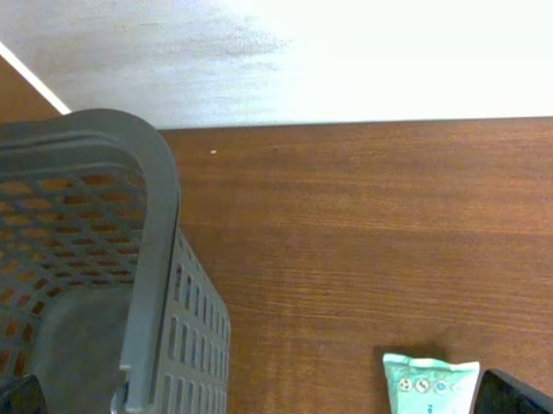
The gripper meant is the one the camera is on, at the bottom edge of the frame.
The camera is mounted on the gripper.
the green packet located at <431, 383> left/right from fingers (centimetres; use signs: + is right) = 15.2
the grey basket located at <15, 264> left/right from fingers (centimetres; use signs: + is right) = -26.0
